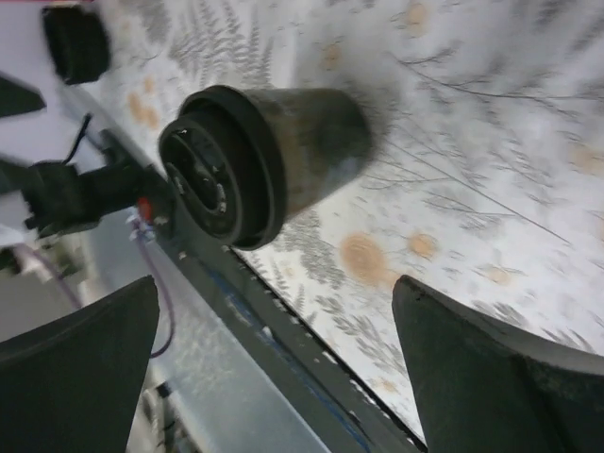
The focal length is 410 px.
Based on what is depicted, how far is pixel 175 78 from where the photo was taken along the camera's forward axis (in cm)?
40.9

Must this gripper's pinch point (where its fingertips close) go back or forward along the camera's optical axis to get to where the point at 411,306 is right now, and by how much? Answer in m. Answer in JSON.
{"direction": "back", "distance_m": 0.021}

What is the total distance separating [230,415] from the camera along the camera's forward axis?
0.62 metres

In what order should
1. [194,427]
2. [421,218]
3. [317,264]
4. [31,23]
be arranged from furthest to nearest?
[194,427], [31,23], [317,264], [421,218]

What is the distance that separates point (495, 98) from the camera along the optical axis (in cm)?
20.7

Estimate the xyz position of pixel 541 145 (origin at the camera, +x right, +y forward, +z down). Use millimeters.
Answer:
(113, 200, -38)

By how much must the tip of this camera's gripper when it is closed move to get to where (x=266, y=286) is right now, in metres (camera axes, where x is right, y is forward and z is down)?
(-0.027, 0.272, 0.042)

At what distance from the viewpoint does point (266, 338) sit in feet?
1.47

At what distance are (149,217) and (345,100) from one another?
393mm

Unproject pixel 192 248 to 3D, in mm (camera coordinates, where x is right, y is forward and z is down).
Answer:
(-139, 509, 28)

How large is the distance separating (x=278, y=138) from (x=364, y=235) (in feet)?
0.43

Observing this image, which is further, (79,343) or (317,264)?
(317,264)

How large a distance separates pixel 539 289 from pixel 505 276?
1.7cm

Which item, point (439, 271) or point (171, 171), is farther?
point (439, 271)

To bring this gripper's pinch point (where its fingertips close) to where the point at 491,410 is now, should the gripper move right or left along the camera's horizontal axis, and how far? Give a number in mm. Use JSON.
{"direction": "right", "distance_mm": 47}

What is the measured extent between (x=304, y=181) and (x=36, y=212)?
389mm

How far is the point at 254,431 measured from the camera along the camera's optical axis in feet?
1.87

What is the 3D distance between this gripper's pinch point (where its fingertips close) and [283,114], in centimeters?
9.3

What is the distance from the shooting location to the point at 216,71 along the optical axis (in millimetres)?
356

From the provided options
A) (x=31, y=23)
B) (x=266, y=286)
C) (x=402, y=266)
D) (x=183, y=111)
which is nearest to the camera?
(x=183, y=111)

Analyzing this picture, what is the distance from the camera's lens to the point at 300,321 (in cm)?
39.7

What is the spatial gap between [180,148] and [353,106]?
0.12 metres

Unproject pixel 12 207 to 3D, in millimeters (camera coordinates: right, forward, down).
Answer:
(-322, 433, -22)

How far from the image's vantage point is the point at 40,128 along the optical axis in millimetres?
723

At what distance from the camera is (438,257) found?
0.26m

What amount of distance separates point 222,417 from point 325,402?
31.4cm
